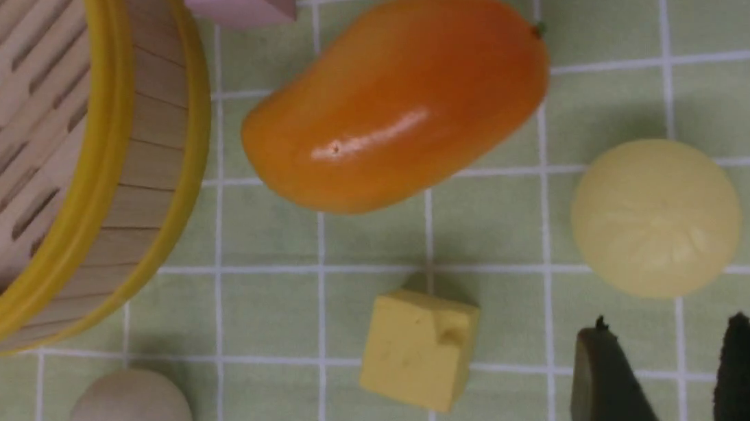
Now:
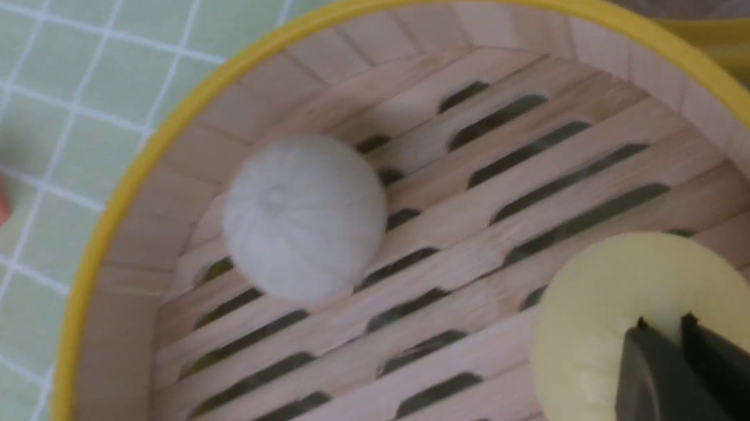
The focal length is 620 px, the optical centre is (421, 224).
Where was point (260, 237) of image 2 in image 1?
out of view
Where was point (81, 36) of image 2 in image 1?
out of view
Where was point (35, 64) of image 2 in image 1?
out of view
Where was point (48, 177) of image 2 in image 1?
out of view
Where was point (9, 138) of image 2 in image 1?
out of view
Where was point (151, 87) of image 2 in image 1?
out of view
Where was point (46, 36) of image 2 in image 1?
out of view
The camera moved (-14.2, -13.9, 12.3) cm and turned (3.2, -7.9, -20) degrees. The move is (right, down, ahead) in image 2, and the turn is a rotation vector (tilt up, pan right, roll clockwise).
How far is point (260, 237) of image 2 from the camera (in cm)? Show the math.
Match in image 1: out of view, so can't triangulate
Depth: about 20.0 cm
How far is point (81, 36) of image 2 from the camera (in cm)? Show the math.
Match in image 1: out of view, so can't triangulate
Depth: about 36.2 cm
